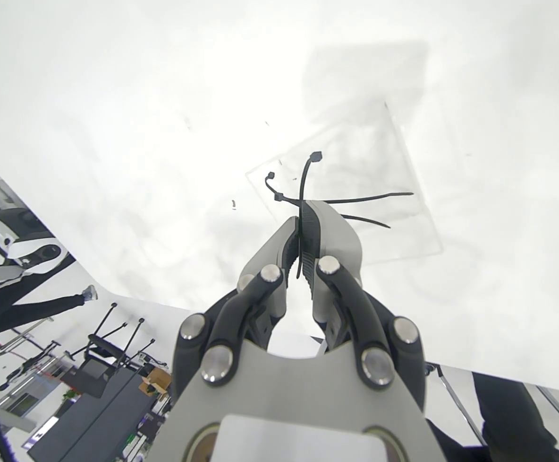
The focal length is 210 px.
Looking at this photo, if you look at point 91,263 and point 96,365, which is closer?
point 91,263

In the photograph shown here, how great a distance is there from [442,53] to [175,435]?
18.0 centimetres

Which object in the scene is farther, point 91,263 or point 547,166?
point 91,263

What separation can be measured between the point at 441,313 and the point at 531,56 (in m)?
0.197

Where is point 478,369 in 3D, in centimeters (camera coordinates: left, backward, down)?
(-20.9, -21.3, 14.4)

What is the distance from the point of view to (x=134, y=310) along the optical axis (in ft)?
9.571

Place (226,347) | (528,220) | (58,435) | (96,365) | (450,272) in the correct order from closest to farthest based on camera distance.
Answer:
(226,347) → (528,220) → (450,272) → (96,365) → (58,435)

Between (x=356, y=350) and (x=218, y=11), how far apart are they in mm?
194

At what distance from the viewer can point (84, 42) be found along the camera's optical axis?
0.594 feet

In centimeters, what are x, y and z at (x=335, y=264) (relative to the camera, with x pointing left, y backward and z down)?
(-2.3, -8.4, 1.3)

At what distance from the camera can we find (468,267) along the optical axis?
0.154 m

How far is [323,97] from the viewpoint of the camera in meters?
0.129

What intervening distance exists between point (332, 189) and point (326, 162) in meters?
0.022

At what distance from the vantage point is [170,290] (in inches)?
16.12

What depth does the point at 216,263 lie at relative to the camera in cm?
29.9

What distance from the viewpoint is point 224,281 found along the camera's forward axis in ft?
1.046

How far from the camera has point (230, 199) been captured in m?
0.218

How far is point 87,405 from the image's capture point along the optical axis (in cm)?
369.0

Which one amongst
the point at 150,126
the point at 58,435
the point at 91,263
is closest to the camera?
the point at 150,126

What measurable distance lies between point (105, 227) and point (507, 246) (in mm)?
491

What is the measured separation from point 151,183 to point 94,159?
0.084 metres

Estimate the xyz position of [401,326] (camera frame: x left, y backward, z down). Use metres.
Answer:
(-0.041, -0.068, 0.031)
